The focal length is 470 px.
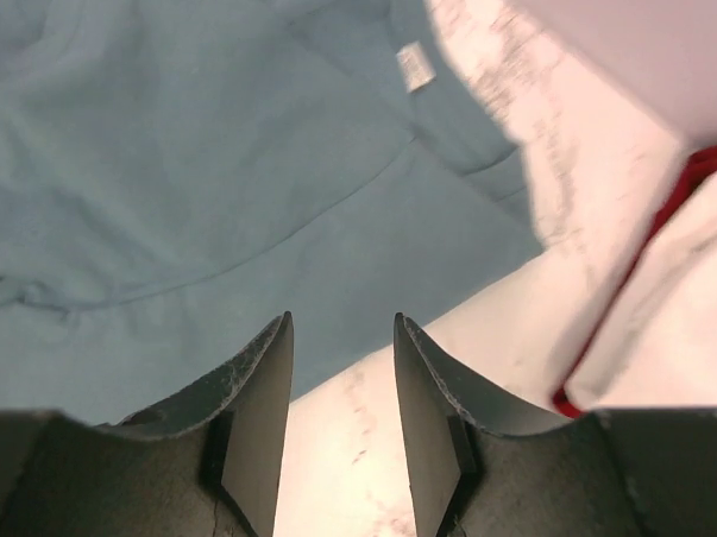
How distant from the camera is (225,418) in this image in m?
0.072

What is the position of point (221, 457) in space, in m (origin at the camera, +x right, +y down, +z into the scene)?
(-0.019, 0.027, 0.065)

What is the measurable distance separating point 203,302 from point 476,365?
0.559 feet

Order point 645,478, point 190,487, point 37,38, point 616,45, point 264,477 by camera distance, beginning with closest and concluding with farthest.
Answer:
point 645,478
point 190,487
point 264,477
point 37,38
point 616,45

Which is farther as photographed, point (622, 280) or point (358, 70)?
point (622, 280)

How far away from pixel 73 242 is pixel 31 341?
55 millimetres

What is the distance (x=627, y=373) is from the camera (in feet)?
0.858

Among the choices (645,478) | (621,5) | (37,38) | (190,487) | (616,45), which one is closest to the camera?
(645,478)

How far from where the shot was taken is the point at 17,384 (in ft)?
0.768

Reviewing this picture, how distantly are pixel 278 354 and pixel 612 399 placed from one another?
0.730 feet

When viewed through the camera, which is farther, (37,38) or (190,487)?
(37,38)

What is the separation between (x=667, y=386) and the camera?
10.46 inches

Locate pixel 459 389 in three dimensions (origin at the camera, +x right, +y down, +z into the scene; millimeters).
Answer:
(19, 23, 88)

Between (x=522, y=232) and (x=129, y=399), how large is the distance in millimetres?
255

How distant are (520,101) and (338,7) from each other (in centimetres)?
13.1

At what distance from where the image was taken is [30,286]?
236 mm

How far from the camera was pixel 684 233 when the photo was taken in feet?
0.978

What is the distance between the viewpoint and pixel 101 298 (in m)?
0.244

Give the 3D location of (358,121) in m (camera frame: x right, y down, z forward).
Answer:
(0.000, -0.088, 0.279)

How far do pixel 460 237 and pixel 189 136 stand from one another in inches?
6.76

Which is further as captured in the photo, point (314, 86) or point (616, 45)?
point (616, 45)

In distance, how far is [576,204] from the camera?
0.314m

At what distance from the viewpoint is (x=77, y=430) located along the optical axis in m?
0.037
